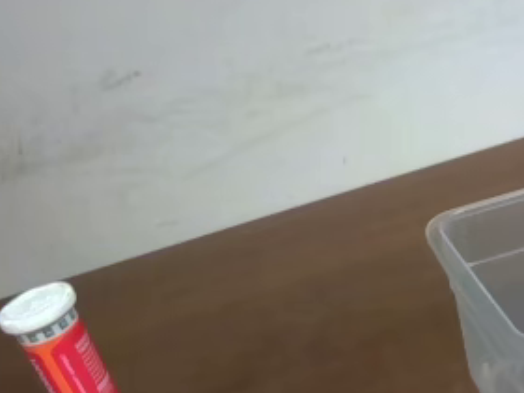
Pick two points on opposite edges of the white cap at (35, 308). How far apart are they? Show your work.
Physical span ≈ 3.4 cm
Edge pixels: (0, 327), (73, 290)
Span in pixels = √((73 − 0)² + (327 − 290)²) = 82 px
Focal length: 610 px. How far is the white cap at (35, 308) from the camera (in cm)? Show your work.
Depth = focal length × physical span / span in pixels = 610 × 3.4 / 82 = 25.3 cm
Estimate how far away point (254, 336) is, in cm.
45.0
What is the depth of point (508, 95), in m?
0.622
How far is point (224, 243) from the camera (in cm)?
60.6
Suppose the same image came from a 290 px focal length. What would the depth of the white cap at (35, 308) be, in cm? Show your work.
Depth = focal length × physical span / span in pixels = 290 × 3.4 / 82 = 12.0 cm
